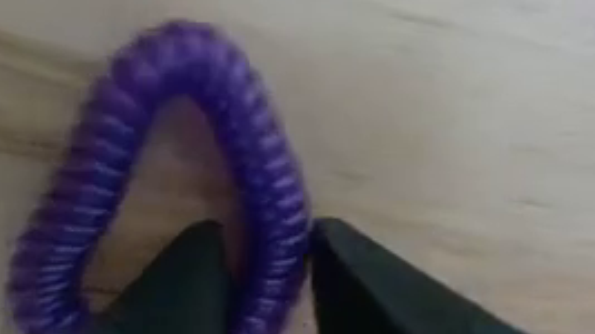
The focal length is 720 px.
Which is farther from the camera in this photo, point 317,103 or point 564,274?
point 564,274

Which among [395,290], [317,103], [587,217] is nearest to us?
[395,290]

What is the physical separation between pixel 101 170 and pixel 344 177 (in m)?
0.037

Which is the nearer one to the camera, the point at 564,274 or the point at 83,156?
the point at 83,156

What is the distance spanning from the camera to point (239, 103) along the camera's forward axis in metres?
0.093

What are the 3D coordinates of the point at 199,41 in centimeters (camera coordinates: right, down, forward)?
(-1.3, -1.6, 9.3)

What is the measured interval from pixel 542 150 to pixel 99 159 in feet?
0.230

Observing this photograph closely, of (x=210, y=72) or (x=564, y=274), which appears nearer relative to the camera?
(x=210, y=72)

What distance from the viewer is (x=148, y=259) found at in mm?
102

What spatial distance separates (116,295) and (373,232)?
0.040 m

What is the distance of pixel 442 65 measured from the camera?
0.110 metres

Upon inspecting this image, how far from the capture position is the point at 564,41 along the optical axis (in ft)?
0.381

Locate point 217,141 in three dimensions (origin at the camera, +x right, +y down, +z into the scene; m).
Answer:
(-0.011, -0.003, 0.095)

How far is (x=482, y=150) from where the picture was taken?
0.116m

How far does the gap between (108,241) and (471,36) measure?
0.061 m

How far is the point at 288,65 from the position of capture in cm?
10.3

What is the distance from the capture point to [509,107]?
0.381 feet

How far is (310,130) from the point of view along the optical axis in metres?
0.106

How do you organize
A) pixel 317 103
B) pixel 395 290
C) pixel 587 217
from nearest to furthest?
pixel 395 290 → pixel 317 103 → pixel 587 217

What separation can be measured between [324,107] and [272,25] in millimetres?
14

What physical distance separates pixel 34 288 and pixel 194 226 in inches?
0.91

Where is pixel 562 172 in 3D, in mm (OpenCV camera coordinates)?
(42, 1, 122)

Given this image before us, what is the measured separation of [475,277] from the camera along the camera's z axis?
0.401 ft
